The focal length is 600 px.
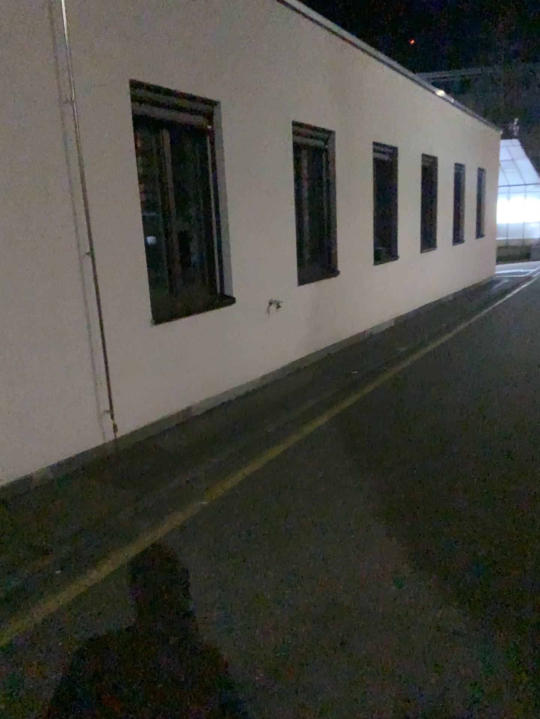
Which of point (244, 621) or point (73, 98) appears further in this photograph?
point (73, 98)

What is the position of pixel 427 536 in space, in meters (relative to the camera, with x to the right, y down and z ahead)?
(0.80, 0.93, 3.01)

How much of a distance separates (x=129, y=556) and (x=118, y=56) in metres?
3.23

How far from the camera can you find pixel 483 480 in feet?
11.9

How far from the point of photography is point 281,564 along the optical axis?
283cm

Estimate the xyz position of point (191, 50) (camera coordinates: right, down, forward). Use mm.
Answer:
(-627, -2438, 4836)

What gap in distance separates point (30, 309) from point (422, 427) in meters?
2.94

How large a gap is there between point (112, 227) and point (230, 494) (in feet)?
6.52

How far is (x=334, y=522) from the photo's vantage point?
10.6ft

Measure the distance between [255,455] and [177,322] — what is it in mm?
1303

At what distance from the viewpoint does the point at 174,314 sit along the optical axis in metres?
4.88

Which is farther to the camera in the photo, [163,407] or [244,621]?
[163,407]

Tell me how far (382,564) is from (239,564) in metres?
0.68

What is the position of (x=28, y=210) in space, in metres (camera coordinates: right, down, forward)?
(-1.41, -0.83, 3.50)

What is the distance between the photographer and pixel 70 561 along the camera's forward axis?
115 inches

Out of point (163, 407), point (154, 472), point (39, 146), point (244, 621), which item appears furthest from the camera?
point (163, 407)

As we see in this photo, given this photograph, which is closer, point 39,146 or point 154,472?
point 39,146

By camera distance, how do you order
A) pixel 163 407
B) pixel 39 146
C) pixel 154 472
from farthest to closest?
pixel 163 407 → pixel 154 472 → pixel 39 146

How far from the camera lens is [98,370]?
4113 mm

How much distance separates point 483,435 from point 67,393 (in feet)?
9.65

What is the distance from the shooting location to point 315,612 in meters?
2.45

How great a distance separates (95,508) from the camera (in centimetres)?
344

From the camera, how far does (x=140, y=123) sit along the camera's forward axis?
4.55 metres
